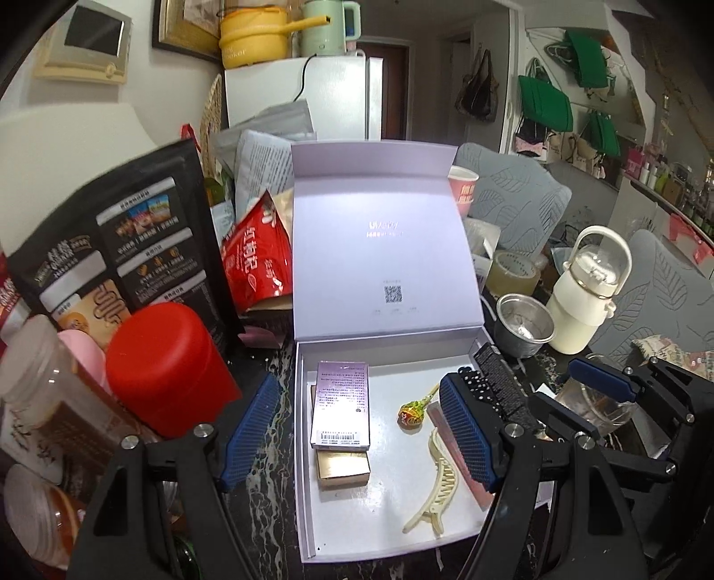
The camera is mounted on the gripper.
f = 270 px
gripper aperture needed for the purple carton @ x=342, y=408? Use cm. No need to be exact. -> 5 centimeters
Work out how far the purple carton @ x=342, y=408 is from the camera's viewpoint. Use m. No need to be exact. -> 0.23 meters
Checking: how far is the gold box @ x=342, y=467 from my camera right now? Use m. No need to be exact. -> 0.20 meters
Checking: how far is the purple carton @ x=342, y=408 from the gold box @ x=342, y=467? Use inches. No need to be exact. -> 2 inches
